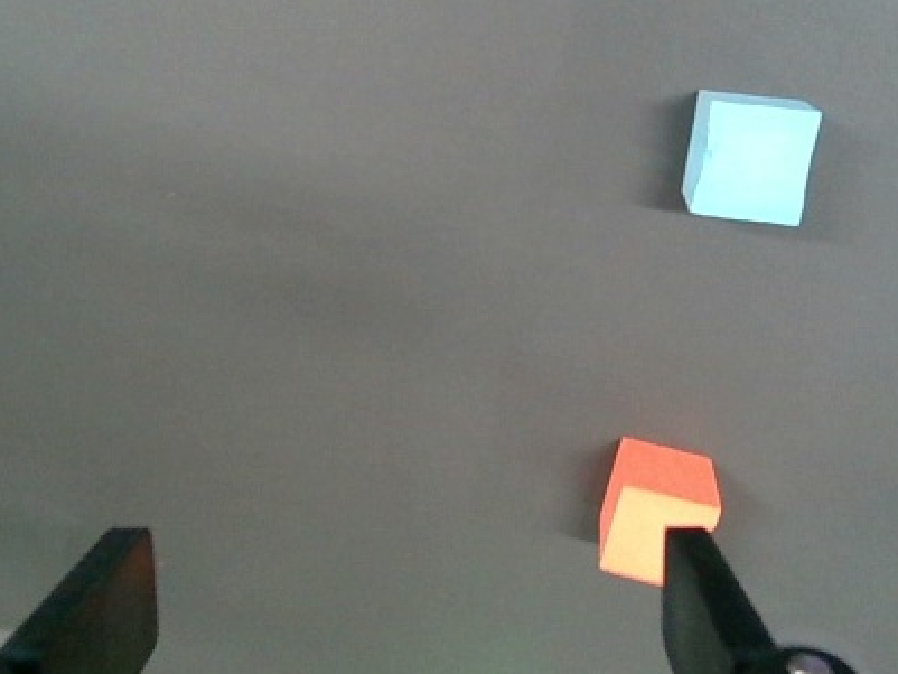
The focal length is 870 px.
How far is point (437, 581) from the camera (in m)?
0.630
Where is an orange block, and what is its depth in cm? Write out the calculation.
Position in the image: (657, 509)
Endpoints: (642, 583), (676, 448)
Apparent span = √((676 - 642)² + (583 - 448)²) = 139 px
Physical span ≈ 8.7 cm
Distance = focal length × physical span / apparent span = 870 × 8.7 / 139 = 54.5 cm
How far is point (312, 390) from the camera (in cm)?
60.5
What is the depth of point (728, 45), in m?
0.501
